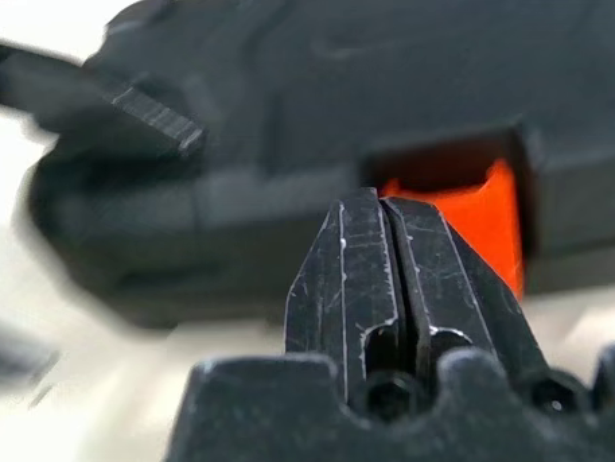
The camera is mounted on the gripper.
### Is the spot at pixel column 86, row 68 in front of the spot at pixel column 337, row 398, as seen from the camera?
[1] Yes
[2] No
2

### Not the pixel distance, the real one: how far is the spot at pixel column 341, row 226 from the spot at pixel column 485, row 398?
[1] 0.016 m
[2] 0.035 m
2

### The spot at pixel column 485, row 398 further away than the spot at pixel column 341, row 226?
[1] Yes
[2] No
2

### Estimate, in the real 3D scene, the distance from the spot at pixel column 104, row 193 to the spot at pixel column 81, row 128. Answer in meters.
0.017 m

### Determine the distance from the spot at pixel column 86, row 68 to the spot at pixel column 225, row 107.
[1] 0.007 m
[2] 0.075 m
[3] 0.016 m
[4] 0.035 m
4

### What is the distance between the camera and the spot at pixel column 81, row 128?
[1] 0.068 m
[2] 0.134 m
2

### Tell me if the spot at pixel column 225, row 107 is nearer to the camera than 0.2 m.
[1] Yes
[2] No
1

